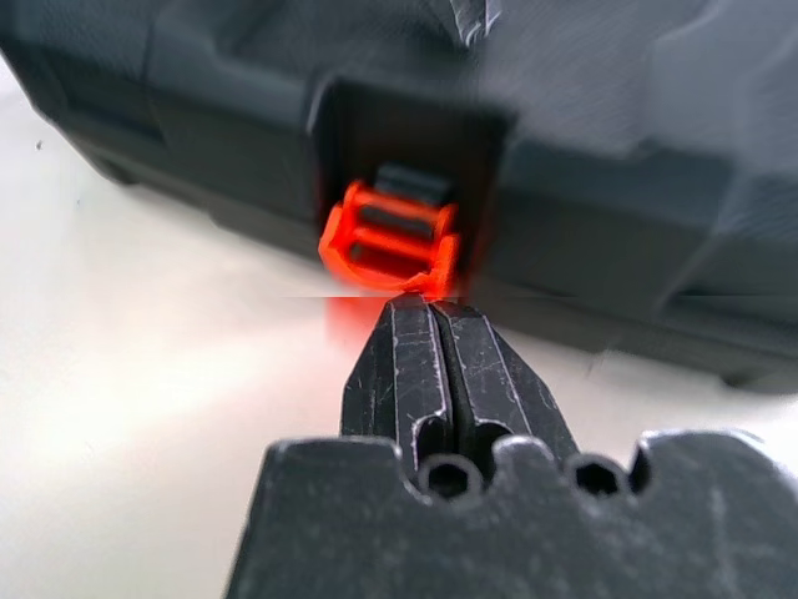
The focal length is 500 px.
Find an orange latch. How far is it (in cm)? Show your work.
Location: (389, 238)
Endpoints: (324, 226), (456, 259)
Size in pixels = √((456 − 324)² + (259 − 226)²) = 136 px
Real size ≈ 3.0 cm
Depth = focal length × real size ÷ size in pixels = 500 × 3.0 ÷ 136 = 11.0 cm
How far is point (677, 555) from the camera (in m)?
0.040
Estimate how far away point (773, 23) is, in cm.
10.2
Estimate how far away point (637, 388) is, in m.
0.131
